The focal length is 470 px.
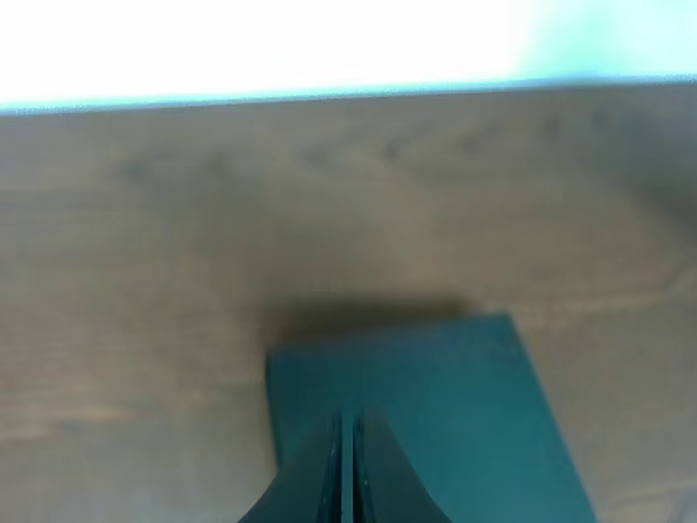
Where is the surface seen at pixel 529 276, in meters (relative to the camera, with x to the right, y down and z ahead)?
(0.199, 0.017, 0.521)

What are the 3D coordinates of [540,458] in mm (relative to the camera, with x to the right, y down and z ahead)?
(139, 142, 339)

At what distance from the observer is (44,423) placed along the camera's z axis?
0.367 meters

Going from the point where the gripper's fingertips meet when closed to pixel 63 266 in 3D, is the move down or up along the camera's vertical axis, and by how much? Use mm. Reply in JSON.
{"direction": "up", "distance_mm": 29}

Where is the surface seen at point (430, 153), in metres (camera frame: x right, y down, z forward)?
(0.101, -0.133, 0.583)

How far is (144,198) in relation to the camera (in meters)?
0.480

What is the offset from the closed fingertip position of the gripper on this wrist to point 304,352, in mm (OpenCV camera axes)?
(-31, 33, 251)

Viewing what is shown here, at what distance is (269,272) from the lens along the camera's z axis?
0.465 m

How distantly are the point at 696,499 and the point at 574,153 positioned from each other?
41.6 centimetres

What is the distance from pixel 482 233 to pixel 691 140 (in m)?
0.415

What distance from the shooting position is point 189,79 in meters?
0.549

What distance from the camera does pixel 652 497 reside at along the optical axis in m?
0.428

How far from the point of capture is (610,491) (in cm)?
42.4

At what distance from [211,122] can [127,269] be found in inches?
8.00

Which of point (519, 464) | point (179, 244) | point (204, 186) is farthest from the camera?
point (204, 186)

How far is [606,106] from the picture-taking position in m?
0.694

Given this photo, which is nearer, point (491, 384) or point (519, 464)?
point (519, 464)

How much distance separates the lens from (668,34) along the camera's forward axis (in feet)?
2.238

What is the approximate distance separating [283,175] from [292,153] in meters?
0.034

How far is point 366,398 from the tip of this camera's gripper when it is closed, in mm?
251

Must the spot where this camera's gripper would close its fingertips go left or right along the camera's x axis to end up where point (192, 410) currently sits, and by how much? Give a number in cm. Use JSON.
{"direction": "left", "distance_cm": 12.9}

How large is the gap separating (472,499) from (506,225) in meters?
0.324

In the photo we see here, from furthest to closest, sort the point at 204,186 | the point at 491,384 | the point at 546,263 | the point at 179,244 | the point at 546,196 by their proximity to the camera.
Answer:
the point at 546,196 → the point at 546,263 → the point at 204,186 → the point at 179,244 → the point at 491,384

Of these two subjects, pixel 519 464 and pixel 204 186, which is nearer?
pixel 519 464

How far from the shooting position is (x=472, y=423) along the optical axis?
0.342 m

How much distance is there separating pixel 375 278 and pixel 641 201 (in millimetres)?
387

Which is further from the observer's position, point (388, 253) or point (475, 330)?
point (388, 253)
